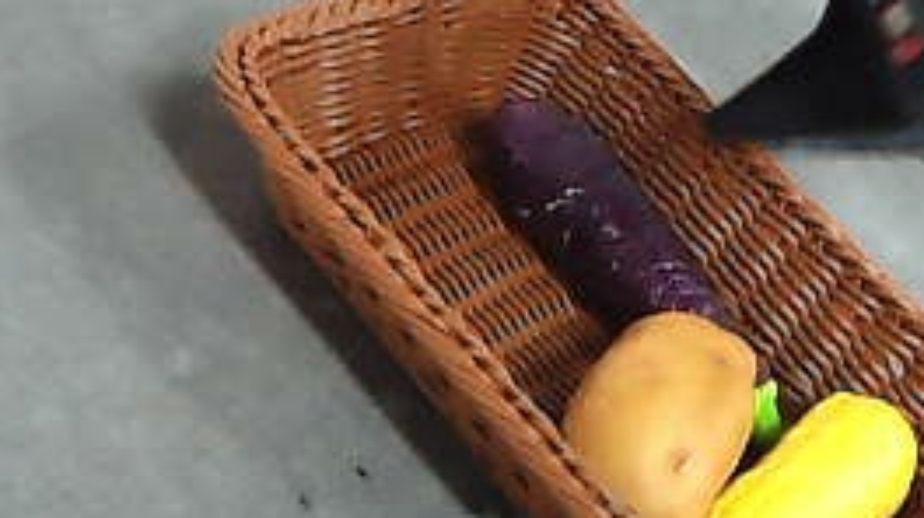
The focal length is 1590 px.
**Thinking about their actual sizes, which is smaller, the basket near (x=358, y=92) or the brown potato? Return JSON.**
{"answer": "brown potato"}

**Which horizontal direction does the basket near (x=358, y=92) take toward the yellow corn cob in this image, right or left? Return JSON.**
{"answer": "right"}

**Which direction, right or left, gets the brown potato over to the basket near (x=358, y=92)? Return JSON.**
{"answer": "left"}

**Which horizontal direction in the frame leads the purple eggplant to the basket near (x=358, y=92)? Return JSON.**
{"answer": "left"}

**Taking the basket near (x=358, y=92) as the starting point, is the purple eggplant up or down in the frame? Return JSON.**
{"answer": "down"}

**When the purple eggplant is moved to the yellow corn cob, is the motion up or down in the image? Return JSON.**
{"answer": "down"}

